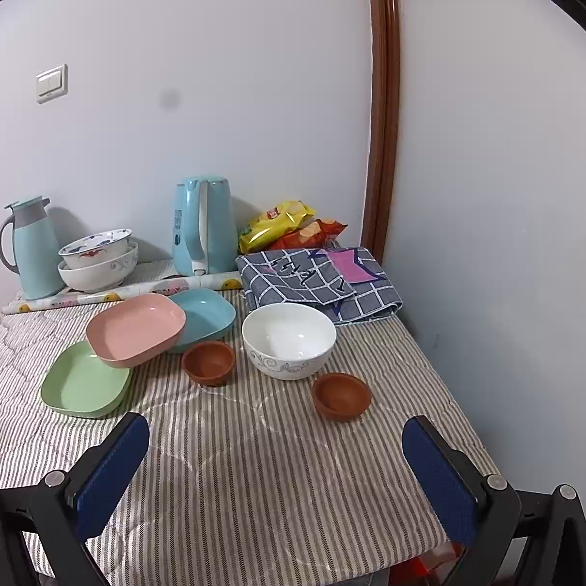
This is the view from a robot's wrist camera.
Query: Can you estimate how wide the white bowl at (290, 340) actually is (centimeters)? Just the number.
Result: 11.8
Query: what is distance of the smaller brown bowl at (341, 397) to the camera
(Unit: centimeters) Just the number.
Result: 35.8
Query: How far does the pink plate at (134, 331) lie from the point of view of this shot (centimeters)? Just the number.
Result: 41.6
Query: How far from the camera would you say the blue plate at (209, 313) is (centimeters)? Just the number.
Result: 49.8
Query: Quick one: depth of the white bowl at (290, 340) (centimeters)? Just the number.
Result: 42.8
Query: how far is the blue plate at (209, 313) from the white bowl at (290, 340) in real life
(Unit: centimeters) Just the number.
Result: 15.6
